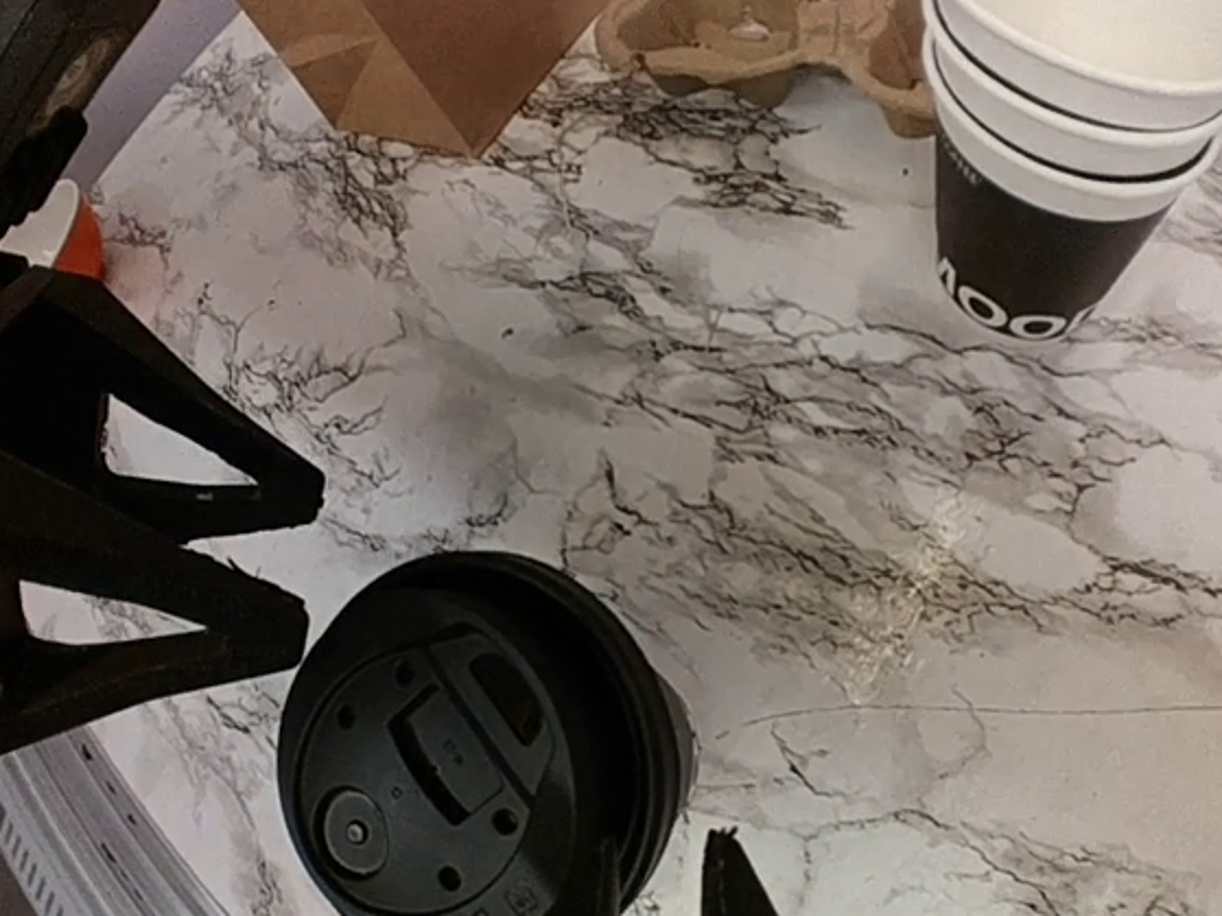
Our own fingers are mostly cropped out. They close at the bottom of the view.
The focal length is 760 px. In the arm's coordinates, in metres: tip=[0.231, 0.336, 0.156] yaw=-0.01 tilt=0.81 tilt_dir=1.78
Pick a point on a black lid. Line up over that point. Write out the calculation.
Black lid: pixel (482, 726)
Where the gripper would land: (755, 796)
Offset right in the picture ≈ -0.037 m
Offset up in the picture ≈ 0.021 m
Picture right, in the arm's axes = (cos(yaw), sin(yaw)) = (cos(-0.01), sin(-0.01)) = (1.000, -0.010)
Picture up, in the arm's axes = (-sin(yaw), cos(yaw)) = (0.010, 1.000)
Move = offset right × picture right + offset up × picture up = -0.037 × (1.000, -0.010) + 0.021 × (0.010, 1.000) = (-0.037, 0.021) m
Goal = tip + move = (0.231, 0.336) + (-0.037, 0.021) = (0.194, 0.357) m
Length of the move = √((-0.037)² + 0.021²) = 0.043 m
Lined up already (within 0.02 m)? 0.043 ≥ 0.02, so no
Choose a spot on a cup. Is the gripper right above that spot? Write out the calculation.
Cup: pixel (1035, 237)
Where the gripper would land: (755, 796)
Offset right in the picture ≈ 0.093 m
Offset up in the picture ≈ 0.142 m
Picture right, in the arm's axes = (cos(yaw), sin(yaw)) = (cos(-0.01), sin(-0.01)) = (1.000, -0.010)
Picture up, in the arm's axes = (-sin(yaw), cos(yaw)) = (0.010, 1.000)
Move = offset right × picture right + offset up × picture up = 0.093 × (1.000, -0.010) + 0.142 × (0.010, 1.000) = (0.094, 0.141) m
Goal = tip + move = (0.231, 0.336) + (0.094, 0.141) = (0.325, 0.477) m
Length of the move = √(0.094² + 0.141²) = 0.169 m
Lined up (within 0.02 m)? 0.169 ≥ 0.02, so no
